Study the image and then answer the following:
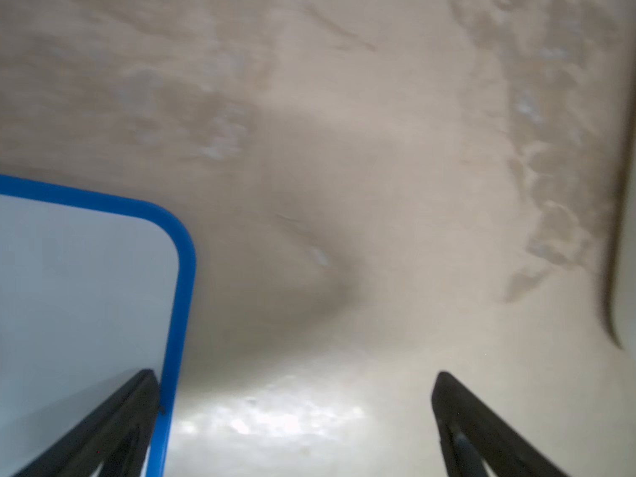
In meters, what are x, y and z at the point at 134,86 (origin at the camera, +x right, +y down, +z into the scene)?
(-0.062, -0.048, 0.089)

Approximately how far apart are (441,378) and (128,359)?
0.341 feet

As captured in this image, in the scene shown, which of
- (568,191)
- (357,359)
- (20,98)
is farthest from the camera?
(568,191)

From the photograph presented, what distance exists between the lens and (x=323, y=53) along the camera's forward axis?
111mm

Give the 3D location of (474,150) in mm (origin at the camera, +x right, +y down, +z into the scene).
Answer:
(73, -39, 138)

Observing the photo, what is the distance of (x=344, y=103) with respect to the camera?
115mm

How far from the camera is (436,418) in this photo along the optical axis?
0.334ft

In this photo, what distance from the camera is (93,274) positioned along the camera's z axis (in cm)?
8.7

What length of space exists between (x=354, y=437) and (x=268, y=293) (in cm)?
6.9

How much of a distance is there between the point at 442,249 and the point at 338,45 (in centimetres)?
9.4

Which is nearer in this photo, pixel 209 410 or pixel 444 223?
pixel 209 410

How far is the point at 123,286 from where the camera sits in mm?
90

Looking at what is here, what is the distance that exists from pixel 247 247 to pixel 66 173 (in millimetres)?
61

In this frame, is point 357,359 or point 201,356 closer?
point 201,356

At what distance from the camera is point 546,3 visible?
14.7 centimetres

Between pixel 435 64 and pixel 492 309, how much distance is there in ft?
0.367

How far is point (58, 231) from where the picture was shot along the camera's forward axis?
0.274ft

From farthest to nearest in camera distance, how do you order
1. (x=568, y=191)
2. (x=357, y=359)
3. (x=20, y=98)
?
(x=568, y=191) > (x=357, y=359) > (x=20, y=98)

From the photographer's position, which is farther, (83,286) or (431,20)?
(431,20)

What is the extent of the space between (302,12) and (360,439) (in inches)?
6.44

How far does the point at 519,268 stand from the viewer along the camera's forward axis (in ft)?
0.494

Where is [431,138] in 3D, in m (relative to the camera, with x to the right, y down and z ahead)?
(0.050, -0.043, 0.129)

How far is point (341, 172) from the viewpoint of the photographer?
0.115 metres
